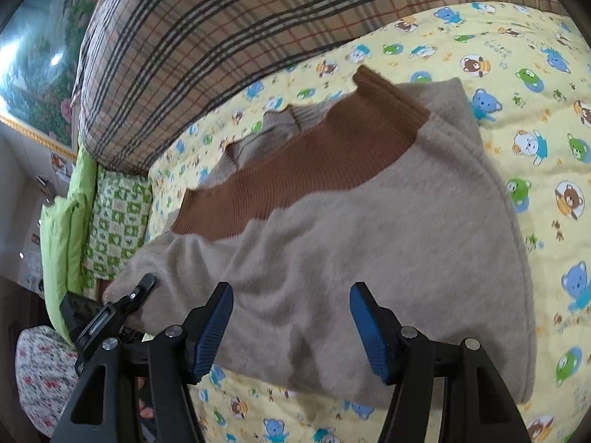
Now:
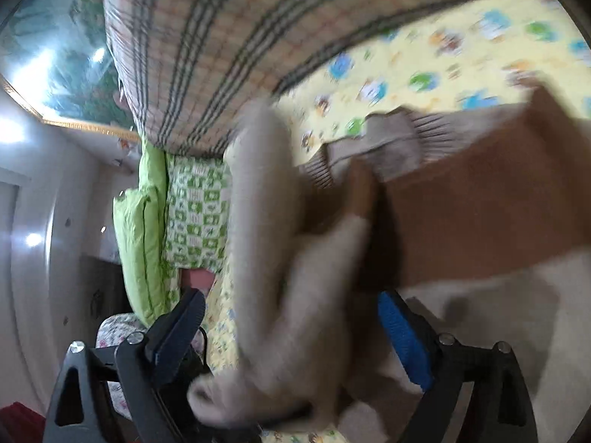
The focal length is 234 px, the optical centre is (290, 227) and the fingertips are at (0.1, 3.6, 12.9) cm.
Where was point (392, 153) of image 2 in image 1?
[278, 133]
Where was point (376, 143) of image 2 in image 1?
[269, 127]
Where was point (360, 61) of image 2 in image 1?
[268, 86]
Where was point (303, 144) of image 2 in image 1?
[220, 147]
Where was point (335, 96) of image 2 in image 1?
[248, 110]
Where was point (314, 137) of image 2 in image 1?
[228, 139]
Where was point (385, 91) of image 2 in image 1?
[281, 102]
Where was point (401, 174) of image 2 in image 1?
[281, 146]
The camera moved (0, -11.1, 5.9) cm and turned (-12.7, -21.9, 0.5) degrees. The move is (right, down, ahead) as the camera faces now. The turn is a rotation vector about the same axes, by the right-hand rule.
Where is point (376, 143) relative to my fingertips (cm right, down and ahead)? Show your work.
Same point in image 1: (269, 127)
Lens distortion: large, but it has little effect on this depth
Without the rotation = (269, 127) rotated by (12.7, 21.9, -0.5) degrees = (363, 51)
Shift in y = 51 - 143 = -92 px
Pixels from centre = 51 - 227 = -176 px
Depth = (focal length * move down - pixels from centre * move ahead) / shift = (234 * (-11.1) - (-176) * 5.9) / (-92) = (-2597.4 - (-1038.4)) / (-92) = -1559 / (-92) = 16.9 cm
Right of the camera: about 6.9 cm
Down from the camera: about -6.7 cm
From the fingertips = (right, down, depth) - fingertips = (6.9, -6.7, 16.9) - (0.1, 3.6, 12.9) = (6.8, -10.3, 4.0) cm
Would the fingertips close on that exact spot? no
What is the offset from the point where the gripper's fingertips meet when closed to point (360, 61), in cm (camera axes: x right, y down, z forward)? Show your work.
Same point in image 1: (268, 86)
Lens distortion: too large to triangulate
Estimated depth: about 19.2 cm
Right of the camera: about 7.3 cm
Down from the camera: about -17.3 cm
From the fingertips = (right, down, depth) - fingertips = (7.3, -17.3, 19.2) - (0.1, 3.6, 12.9) = (7.2, -20.9, 6.3) cm
Would the fingertips close on that exact spot? no
